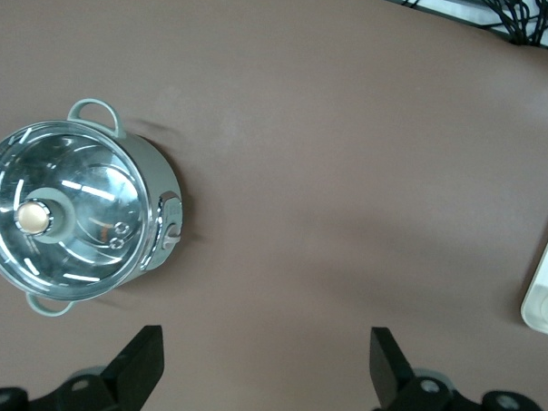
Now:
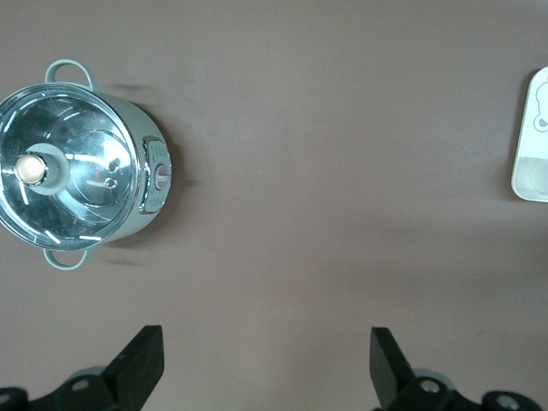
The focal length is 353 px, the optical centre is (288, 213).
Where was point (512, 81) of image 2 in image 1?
[543, 207]
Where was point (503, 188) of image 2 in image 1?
[511, 310]
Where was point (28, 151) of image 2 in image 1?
[33, 198]
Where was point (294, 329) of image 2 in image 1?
[272, 406]
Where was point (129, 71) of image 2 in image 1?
[157, 108]
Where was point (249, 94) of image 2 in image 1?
[277, 161]
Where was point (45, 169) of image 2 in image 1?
[50, 219]
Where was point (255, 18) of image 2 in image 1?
[301, 86]
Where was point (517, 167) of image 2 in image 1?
[530, 293]
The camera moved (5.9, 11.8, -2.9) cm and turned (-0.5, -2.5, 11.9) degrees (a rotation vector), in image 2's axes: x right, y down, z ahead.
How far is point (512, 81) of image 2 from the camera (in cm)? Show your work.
Same point in image 1: (543, 207)
Lens distortion: small
With the camera's turn undone = (543, 207) rotated by (0.5, 2.5, -11.9) degrees = (560, 148)
Parallax in y = 148 - 81 = 67 px
Pixels from centre = 148 - 213 = -65 px
Depth = (focal length * move down - pixels from centre * move ahead) / parallax = (353 * 11.8 - (-65) * (-2.9)) / 67 = (4165.4 - 188.5) / 67 = 3976.9 / 67 = 59.4 cm
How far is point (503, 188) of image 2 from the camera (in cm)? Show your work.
Same point in image 1: (511, 310)
Lens distortion: small
With the camera's turn undone = (511, 310) rotated by (0.5, 2.5, -11.9) degrees = (548, 259)
Parallax in y = 259 - 188 = 71 px
Pixels from centre = 259 - 213 = 46 px
Depth = (focal length * move down - pixels from centre * move ahead) / parallax = (353 * 11.8 - 46 * (-2.9)) / 71 = (4165.4 - (-133.4)) / 71 = 4298.8 / 71 = 60.5 cm
